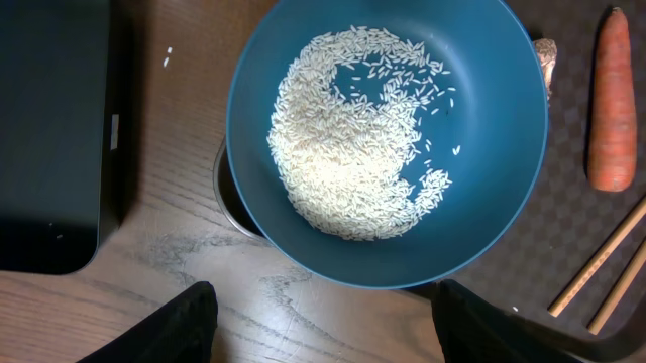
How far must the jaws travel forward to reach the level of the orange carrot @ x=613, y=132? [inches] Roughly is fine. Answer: About 6 inches
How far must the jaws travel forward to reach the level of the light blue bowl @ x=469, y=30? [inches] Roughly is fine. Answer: About 7 inches
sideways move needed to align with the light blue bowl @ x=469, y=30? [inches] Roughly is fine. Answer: Right 4 inches
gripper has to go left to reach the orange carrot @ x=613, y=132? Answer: No
